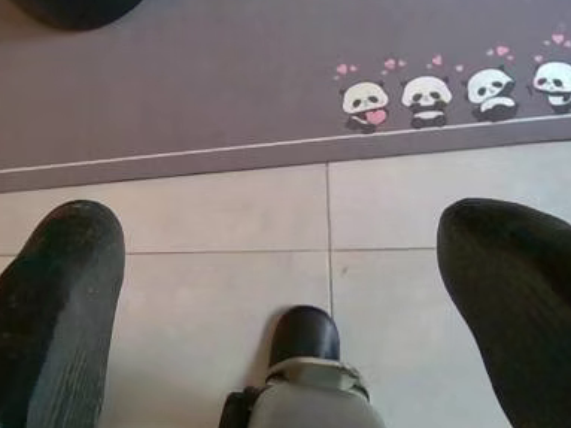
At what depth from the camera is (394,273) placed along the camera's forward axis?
649mm

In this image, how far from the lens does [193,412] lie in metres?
0.646

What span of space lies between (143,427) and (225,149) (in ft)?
1.029

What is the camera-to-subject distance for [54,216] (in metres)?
0.089

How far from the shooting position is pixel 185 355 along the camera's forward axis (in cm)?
65.2

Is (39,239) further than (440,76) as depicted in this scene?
No

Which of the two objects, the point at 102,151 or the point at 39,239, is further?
the point at 102,151

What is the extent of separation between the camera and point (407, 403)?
0.640 meters

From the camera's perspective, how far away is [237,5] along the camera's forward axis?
0.676 metres

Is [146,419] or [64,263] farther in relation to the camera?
[146,419]

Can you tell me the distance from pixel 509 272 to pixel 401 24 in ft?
2.054

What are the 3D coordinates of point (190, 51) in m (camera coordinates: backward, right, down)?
(-0.675, -0.109, -0.186)

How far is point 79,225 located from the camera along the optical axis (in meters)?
0.086

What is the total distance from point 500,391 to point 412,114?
587 millimetres

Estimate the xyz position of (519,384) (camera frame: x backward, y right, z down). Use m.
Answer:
(-0.087, 0.032, 0.023)

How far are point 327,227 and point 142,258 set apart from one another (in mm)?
207

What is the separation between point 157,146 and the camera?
2.196 ft

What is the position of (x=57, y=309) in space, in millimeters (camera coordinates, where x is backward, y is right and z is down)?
(-65, -25, 11)

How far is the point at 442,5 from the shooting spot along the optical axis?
66.4 centimetres

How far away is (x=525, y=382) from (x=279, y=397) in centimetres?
19.0

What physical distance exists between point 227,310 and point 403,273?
7.46 inches
